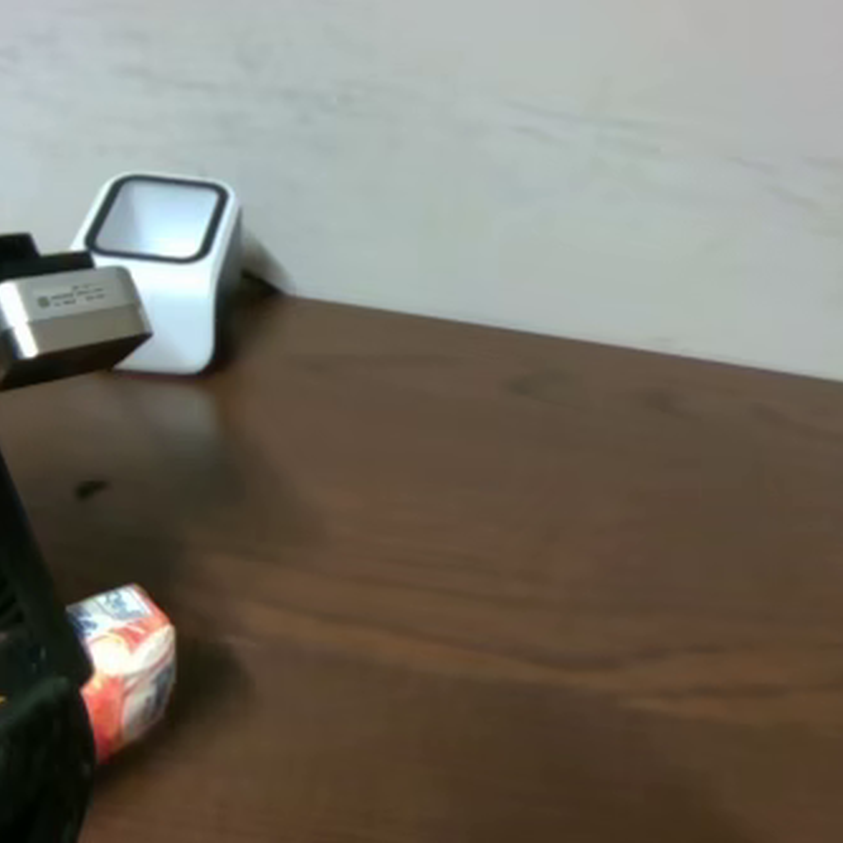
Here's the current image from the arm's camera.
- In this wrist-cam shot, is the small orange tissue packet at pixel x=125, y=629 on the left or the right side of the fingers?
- Left, no doubt.
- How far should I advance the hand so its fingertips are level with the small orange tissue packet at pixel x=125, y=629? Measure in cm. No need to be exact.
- The small orange tissue packet at pixel x=125, y=629 is 12 cm ahead.
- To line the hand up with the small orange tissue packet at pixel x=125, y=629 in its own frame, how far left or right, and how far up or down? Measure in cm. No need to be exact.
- To center the small orange tissue packet at pixel x=125, y=629 on the tool axis, the gripper moves 11 cm to the left and 7 cm down.
